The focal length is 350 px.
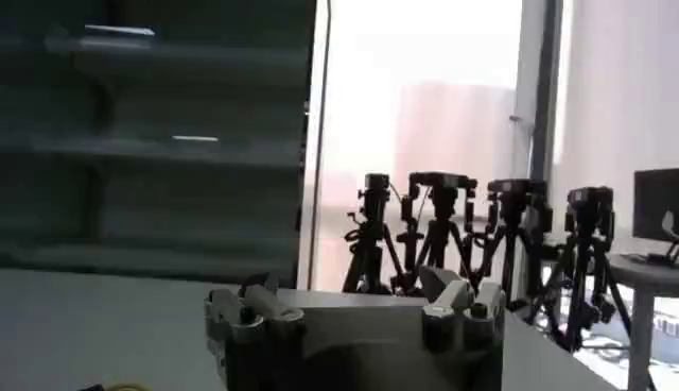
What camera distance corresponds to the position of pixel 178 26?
1.494 m

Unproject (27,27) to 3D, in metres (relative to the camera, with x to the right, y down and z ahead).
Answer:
(-1.011, -0.559, 1.116)

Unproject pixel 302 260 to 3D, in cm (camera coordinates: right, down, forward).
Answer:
(-12.3, 17.6, 106.6)

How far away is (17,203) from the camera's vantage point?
112.4cm

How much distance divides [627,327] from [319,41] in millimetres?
1497

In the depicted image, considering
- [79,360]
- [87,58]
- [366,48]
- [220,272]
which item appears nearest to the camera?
[79,360]

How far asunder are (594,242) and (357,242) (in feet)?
2.733

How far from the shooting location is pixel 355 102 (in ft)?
5.364

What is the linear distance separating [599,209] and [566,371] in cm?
96.6

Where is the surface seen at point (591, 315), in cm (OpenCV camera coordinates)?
(86.2, 39.0, 121.0)

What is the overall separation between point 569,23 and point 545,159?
67.5cm

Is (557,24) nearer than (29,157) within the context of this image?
No

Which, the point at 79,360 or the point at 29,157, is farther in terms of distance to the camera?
the point at 29,157

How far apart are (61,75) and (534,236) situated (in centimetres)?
175.0

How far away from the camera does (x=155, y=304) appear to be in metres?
0.552

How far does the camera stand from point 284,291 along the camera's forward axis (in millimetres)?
673

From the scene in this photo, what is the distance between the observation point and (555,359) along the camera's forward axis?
0.450 metres

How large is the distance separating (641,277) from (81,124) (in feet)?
6.958

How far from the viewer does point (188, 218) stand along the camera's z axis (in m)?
1.474

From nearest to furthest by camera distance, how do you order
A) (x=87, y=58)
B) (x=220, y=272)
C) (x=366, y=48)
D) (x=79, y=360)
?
(x=79, y=360) → (x=220, y=272) → (x=87, y=58) → (x=366, y=48)

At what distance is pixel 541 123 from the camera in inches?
66.16

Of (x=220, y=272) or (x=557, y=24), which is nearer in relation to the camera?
(x=220, y=272)

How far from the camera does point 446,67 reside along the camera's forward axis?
5.485ft
